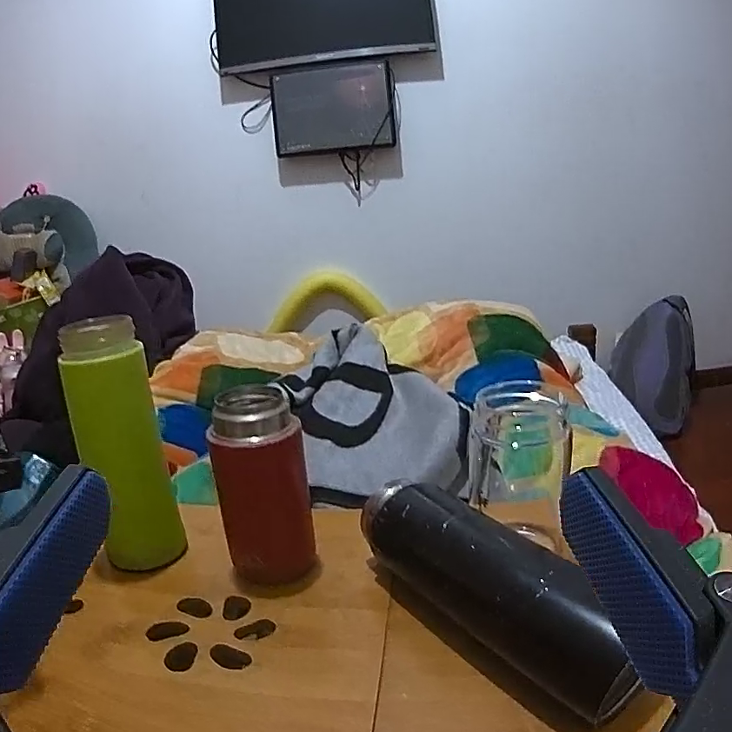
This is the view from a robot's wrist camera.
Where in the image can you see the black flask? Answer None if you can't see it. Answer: (504, 601)
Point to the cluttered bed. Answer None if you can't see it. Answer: (429, 354)
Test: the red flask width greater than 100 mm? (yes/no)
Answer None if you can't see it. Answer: no
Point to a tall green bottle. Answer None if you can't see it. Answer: (121, 450)
